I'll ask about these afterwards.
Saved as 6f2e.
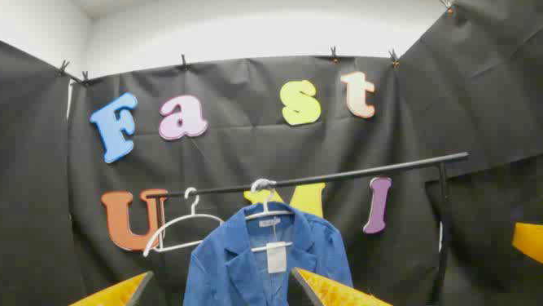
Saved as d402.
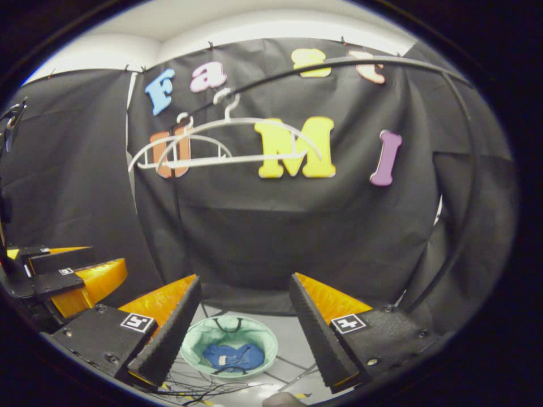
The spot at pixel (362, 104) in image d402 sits 383 mm from the camera.
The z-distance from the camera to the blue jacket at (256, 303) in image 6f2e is 536 mm.
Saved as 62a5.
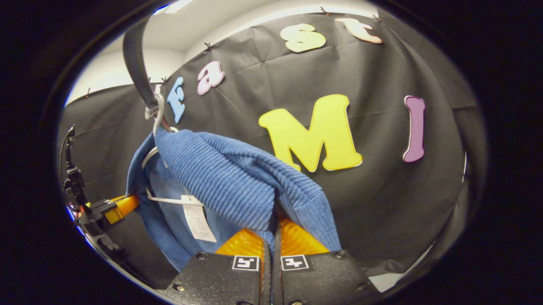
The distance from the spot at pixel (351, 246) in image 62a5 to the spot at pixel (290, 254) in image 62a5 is 756 mm.
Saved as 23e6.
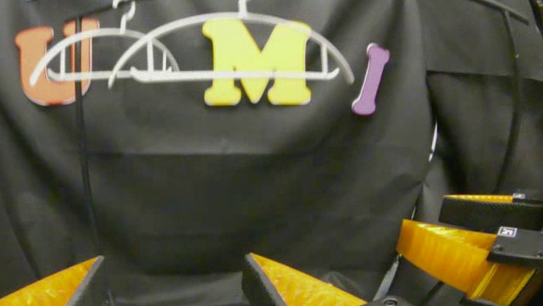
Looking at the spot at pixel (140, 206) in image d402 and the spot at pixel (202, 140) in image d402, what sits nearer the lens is the spot at pixel (202, 140) in image d402.
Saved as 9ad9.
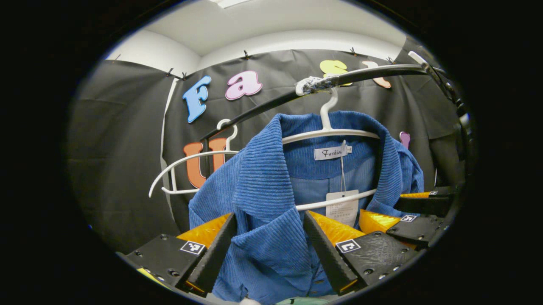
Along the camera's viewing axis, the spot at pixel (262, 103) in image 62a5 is 575 mm out.
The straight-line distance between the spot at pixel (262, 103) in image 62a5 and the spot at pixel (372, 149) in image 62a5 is 475 mm.
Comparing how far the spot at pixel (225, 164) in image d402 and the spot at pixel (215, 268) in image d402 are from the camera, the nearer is the spot at pixel (225, 164) in image d402.
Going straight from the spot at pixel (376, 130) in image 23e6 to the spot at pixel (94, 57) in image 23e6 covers 949 mm.
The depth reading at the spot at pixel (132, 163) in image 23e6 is 710 mm.
